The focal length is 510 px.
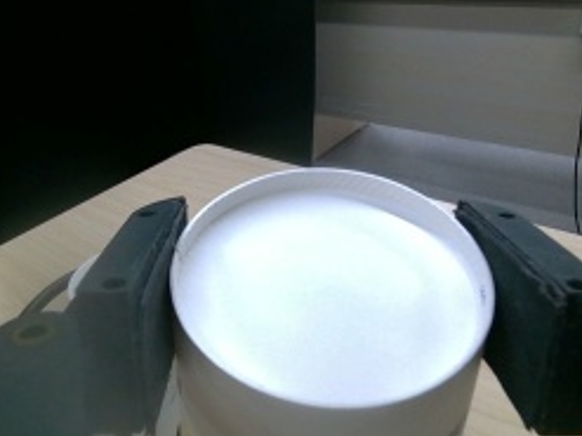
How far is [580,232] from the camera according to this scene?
4.607 ft

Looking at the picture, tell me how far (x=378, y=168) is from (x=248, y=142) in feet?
2.061

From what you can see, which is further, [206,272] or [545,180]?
[545,180]

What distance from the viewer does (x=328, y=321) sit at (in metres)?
0.081

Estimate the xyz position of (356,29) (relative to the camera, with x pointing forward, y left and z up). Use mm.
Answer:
(1645, -212, 610)

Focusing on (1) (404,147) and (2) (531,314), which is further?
(1) (404,147)

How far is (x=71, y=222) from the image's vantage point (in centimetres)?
56.7

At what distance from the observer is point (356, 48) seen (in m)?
1.675

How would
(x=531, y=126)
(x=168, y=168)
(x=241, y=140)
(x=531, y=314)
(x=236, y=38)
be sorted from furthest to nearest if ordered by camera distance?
(x=531, y=126), (x=241, y=140), (x=236, y=38), (x=168, y=168), (x=531, y=314)

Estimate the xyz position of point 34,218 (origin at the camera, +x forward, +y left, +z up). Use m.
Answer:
(1.013, 0.518, 0.000)

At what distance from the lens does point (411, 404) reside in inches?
2.71

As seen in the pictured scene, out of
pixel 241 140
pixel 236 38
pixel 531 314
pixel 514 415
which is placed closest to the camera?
pixel 531 314

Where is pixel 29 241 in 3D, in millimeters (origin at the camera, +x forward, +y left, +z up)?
(541, 282, -25)

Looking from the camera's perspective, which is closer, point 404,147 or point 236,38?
point 236,38

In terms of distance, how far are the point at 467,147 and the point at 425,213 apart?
162.7 centimetres

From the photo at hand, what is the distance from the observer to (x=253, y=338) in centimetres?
7.8

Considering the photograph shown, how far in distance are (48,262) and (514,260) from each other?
506 millimetres

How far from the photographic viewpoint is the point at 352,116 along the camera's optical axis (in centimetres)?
181.4

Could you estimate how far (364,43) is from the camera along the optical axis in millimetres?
1654

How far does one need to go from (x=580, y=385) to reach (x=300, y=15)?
4.609 feet

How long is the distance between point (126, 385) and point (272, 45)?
1.336m

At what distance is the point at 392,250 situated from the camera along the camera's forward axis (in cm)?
9.2

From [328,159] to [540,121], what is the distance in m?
0.727
